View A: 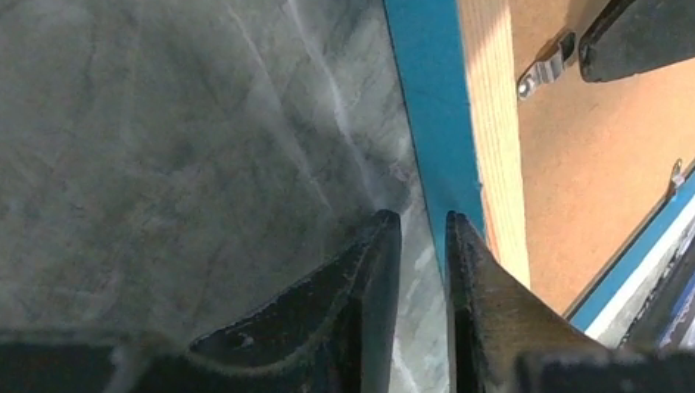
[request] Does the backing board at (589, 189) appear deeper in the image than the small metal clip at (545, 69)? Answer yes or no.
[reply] yes
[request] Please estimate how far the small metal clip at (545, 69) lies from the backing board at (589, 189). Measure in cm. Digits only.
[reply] 6.8
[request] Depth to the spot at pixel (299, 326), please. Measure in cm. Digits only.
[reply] 8.4
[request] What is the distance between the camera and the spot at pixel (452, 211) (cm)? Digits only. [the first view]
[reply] 13.9
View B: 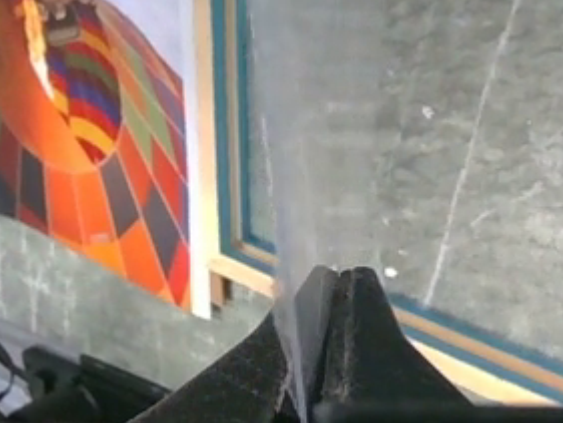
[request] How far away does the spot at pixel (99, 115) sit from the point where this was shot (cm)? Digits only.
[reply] 61.3
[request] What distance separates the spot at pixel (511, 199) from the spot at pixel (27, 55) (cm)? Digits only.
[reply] 38.7
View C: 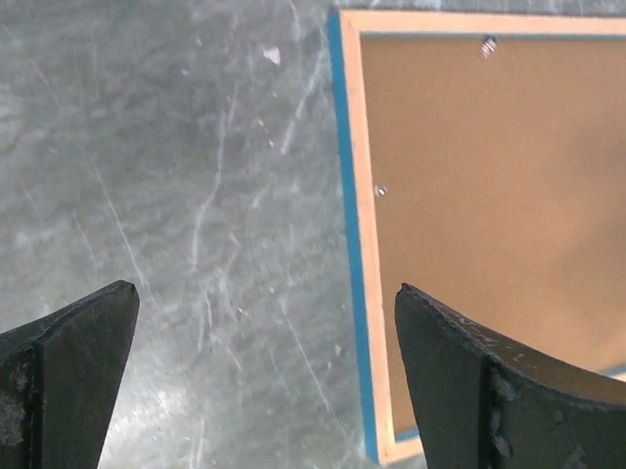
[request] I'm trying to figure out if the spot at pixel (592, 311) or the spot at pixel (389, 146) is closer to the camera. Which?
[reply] spot at pixel (389, 146)
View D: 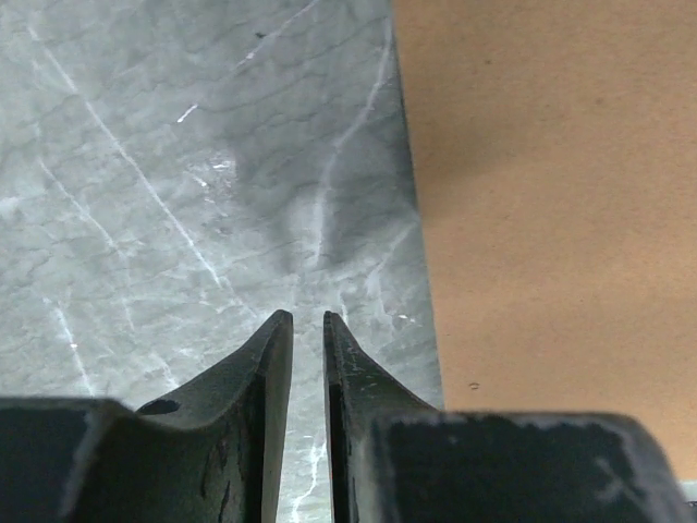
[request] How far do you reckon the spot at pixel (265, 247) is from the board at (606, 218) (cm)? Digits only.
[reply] 11.1
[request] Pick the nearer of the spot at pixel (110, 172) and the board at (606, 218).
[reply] spot at pixel (110, 172)
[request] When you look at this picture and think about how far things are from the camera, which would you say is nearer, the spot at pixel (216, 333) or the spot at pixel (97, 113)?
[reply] spot at pixel (97, 113)
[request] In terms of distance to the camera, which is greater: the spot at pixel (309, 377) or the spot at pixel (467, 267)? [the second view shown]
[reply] spot at pixel (467, 267)
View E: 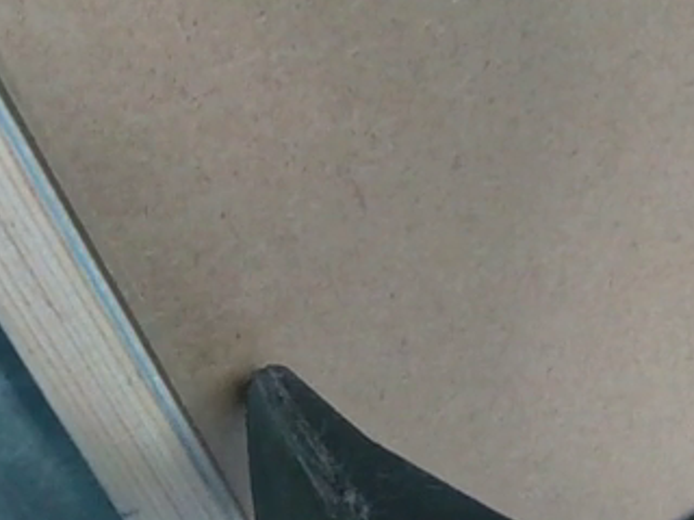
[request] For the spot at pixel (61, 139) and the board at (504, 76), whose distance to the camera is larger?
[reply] board at (504, 76)
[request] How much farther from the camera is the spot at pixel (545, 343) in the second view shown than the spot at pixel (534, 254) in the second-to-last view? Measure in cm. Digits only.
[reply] 24.5
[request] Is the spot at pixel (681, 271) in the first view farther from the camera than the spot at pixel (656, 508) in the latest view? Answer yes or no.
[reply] yes
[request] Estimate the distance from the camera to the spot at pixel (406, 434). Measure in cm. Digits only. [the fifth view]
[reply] 16.8
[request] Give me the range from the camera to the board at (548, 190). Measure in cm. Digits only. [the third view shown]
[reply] 41.3
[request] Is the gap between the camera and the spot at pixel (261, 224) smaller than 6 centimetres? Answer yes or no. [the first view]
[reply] no
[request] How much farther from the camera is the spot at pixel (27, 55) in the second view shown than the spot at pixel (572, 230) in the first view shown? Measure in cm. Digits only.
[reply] 42.8
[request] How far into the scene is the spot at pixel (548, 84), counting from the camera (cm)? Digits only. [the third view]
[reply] 40.8
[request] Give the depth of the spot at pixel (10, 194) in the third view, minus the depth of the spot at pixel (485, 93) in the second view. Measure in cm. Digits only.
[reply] -12.3
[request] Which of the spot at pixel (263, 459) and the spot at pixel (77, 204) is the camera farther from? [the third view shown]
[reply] spot at pixel (263, 459)
